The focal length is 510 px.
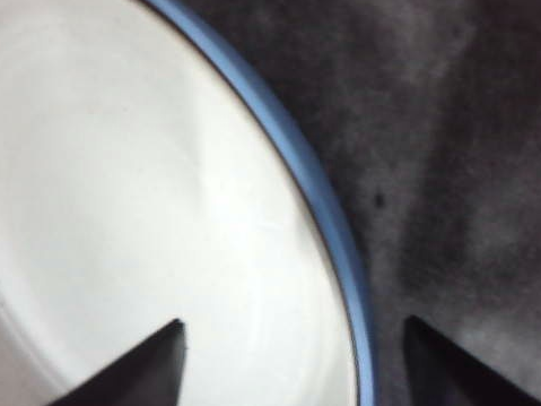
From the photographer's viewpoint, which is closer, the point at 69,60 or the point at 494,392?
the point at 494,392

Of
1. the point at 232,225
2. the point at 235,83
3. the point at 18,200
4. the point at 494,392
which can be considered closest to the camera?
the point at 494,392

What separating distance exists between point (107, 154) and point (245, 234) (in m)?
0.059

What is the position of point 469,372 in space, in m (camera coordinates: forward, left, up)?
(0.091, -0.036, -0.031)

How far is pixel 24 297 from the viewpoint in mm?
227

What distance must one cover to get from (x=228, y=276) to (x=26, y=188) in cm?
9.7

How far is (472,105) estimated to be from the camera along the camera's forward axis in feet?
0.354

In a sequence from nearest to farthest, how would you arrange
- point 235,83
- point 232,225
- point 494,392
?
point 494,392 < point 235,83 < point 232,225

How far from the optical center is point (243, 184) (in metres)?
0.144

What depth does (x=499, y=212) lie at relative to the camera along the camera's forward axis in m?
0.112

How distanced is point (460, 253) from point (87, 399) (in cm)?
8.6

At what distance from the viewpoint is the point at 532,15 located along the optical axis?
0.096m

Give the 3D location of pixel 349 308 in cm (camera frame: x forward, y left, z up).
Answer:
(10.9, -1.7, -2.3)

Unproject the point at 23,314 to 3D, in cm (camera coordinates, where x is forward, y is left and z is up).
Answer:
(23.0, 10.9, -4.9)

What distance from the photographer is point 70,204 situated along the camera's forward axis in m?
0.196

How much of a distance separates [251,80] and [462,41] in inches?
1.75

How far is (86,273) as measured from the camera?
207 millimetres

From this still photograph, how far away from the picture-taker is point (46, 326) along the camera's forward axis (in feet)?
0.747

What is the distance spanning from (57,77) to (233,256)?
8.1cm

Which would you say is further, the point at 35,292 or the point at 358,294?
the point at 35,292

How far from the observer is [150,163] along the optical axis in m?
0.164

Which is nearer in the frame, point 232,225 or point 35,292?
point 232,225

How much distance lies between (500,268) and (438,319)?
2.3cm
